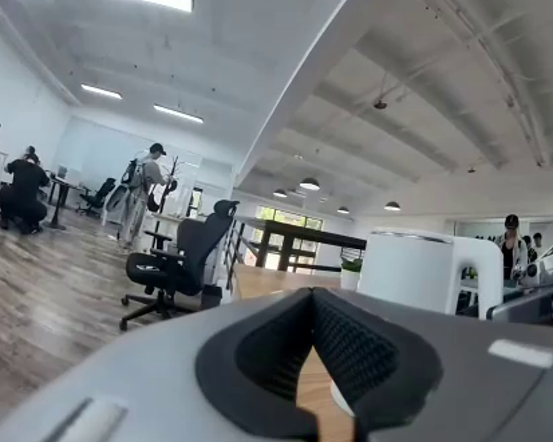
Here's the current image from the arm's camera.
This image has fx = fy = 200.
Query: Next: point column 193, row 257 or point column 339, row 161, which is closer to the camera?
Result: Point column 193, row 257
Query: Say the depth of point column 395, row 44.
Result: Approx. 1.76 m
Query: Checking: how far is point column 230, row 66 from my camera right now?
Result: Approx. 3.21 m
